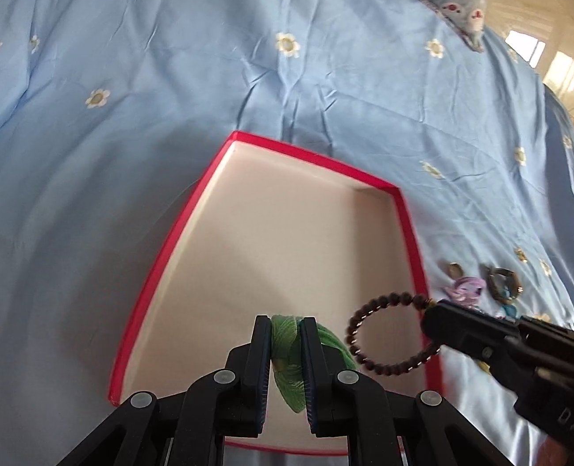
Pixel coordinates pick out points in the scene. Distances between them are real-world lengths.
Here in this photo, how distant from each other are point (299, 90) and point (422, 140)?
24.4 centimetres

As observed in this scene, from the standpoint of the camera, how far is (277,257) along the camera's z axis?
0.23 meters

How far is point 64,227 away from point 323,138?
13.64 inches

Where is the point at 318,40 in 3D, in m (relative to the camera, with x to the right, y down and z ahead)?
(0.055, -0.340, 0.390)

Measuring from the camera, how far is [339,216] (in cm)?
28.2

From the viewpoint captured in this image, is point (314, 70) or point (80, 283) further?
point (314, 70)

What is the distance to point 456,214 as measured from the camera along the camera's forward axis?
0.34m

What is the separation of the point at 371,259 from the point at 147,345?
0.21 m

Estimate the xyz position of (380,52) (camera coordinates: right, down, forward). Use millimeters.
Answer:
(176, -346, 413)

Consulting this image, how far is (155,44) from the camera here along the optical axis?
340 millimetres

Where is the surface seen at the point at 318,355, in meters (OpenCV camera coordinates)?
(0.011, 0.043, 0.089)

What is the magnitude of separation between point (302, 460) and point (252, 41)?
0.51 metres

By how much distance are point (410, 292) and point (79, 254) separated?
0.965ft

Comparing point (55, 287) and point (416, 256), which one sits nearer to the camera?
point (55, 287)

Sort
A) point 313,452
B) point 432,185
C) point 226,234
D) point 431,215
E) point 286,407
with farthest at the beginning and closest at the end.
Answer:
1. point 432,185
2. point 431,215
3. point 226,234
4. point 286,407
5. point 313,452

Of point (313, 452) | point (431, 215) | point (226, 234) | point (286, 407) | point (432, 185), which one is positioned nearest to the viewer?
point (313, 452)

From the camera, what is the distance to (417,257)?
0.791 feet

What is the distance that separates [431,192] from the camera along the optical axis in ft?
1.21

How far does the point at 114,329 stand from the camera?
0.15 m

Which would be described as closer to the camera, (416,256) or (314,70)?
(416,256)

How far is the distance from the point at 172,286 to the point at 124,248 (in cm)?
5.8

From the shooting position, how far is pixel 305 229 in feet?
0.84

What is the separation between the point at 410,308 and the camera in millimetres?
222
